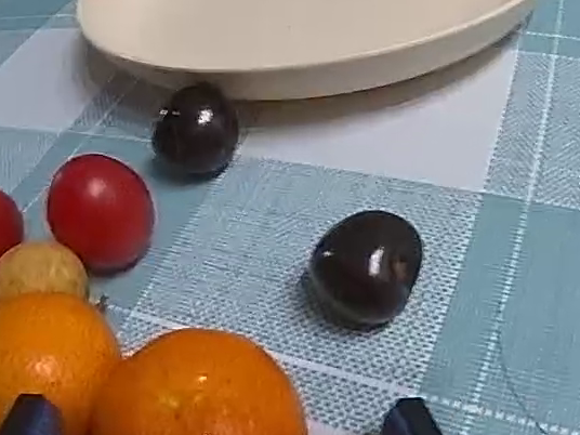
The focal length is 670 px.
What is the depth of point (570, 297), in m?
0.14
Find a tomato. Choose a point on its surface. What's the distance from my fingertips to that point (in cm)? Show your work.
Where the fingertips would meet: pixel (225, 434), depth ≈ 12.9 cm
Tomato: pixel (95, 202), depth ≈ 16.7 cm
Forward = object depth − fingertip depth = 16.7 − 12.9 = 3.8 cm
Right of the fingertips ≈ -3.3 cm
Down from the fingertips ≈ -4.9 cm
Total distance = √(forward² + right² + down²) = √(3.8² + (-3.3)² + (-4.9)²) = 7.0 cm
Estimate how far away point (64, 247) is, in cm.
17.1
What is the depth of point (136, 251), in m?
0.18
